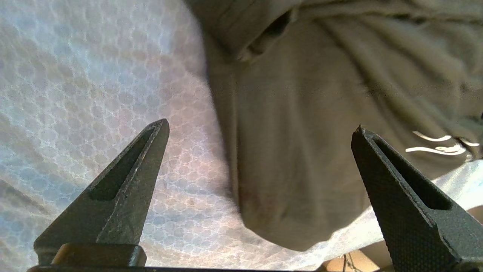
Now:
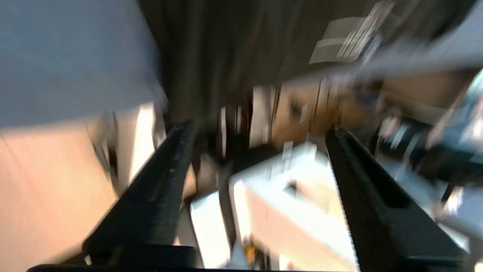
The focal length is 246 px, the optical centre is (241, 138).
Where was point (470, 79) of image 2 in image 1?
out of view
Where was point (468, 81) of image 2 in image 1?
out of view
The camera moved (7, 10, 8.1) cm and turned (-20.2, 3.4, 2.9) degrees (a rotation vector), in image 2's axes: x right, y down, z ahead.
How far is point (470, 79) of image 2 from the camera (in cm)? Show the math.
In image 1: out of view, so can't triangulate
Depth ≈ 98.8 cm
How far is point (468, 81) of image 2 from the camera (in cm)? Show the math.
In image 1: out of view, so can't triangulate
Depth ≈ 99.4 cm
